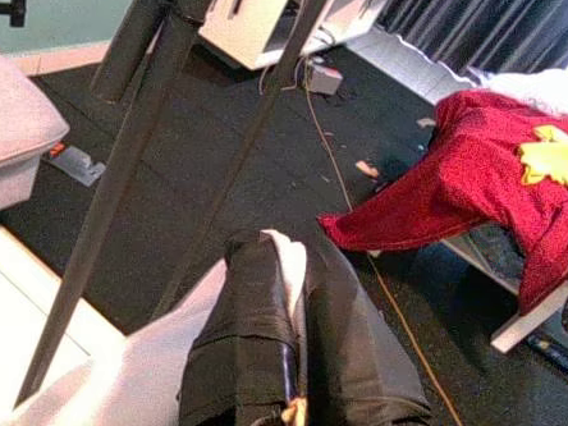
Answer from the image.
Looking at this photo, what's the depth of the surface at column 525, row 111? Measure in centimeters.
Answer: Close to 165.0 cm.
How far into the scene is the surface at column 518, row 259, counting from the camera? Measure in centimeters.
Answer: 148.1 cm from the camera.
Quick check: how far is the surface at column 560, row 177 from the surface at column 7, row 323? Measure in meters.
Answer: Estimated: 1.312 m.
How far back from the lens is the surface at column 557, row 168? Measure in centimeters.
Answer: About 137.6 cm from the camera.
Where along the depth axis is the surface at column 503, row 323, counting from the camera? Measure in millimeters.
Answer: The depth is 1676 mm.
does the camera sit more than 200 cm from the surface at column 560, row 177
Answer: no
